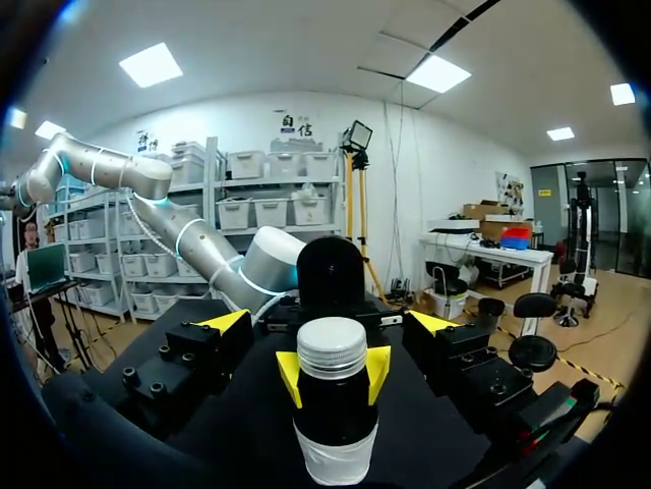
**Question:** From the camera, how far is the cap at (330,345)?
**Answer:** 9.8 centimetres

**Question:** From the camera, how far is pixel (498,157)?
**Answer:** 278.5 centimetres

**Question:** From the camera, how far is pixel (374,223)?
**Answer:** 239.1 centimetres

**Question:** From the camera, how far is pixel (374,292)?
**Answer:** 244.3 centimetres

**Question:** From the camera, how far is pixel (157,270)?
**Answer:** 146.0 centimetres

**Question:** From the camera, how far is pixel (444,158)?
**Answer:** 252.3 centimetres

